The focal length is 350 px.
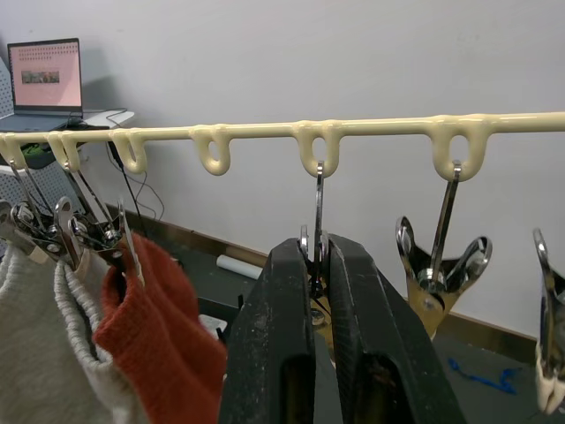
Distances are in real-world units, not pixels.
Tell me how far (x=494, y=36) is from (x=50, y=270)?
779mm

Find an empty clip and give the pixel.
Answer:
[438,283]

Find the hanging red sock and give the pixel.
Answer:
(159, 326)

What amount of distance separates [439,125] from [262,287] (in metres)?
0.069

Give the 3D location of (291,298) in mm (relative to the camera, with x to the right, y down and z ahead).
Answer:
(2, 18, 70)

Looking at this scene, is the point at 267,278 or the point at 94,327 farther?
the point at 94,327

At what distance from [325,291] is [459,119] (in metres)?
0.063

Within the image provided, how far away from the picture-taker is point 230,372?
6.1 centimetres

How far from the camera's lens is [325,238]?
99 millimetres

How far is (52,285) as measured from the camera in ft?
0.564

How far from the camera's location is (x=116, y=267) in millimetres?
168

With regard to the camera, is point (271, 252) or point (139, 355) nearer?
point (271, 252)

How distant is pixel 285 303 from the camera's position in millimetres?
69

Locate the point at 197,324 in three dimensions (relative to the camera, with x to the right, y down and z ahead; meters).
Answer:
(-0.056, 0.075, 0.221)

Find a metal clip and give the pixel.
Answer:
[317, 199]

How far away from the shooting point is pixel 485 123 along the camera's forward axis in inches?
3.80

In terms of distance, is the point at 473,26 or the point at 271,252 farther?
the point at 473,26

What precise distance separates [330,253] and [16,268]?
0.166 m

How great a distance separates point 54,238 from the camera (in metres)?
0.173

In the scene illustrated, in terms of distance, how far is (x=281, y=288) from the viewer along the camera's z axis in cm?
7.3
